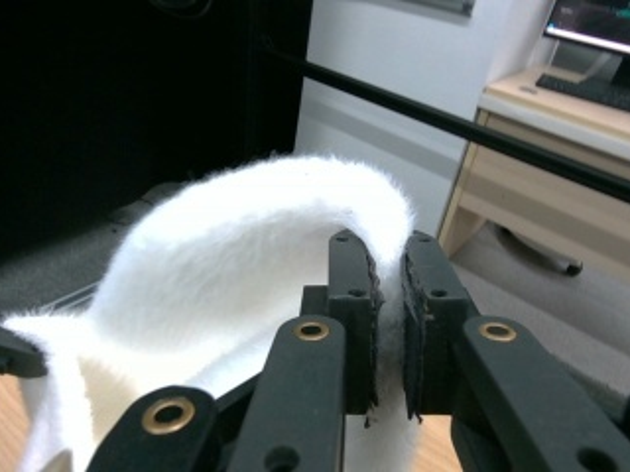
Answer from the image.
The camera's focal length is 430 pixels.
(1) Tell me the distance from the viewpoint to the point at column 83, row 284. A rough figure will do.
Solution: 1.5 m
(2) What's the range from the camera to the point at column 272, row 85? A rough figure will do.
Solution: 1.4 m
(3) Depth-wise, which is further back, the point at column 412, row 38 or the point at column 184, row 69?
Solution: the point at column 184, row 69
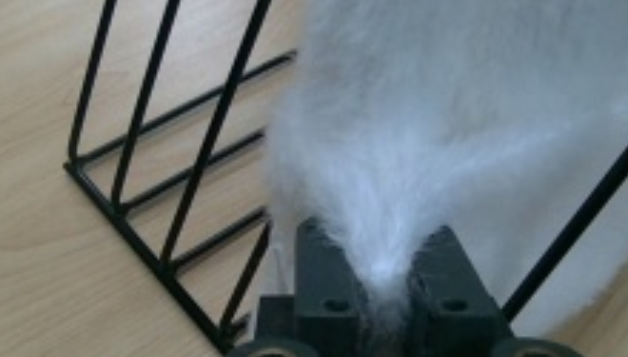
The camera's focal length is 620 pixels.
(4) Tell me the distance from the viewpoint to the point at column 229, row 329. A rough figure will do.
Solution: 0.2 m
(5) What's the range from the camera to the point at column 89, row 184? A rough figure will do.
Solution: 0.2 m
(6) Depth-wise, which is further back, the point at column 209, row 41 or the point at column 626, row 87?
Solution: the point at column 209, row 41
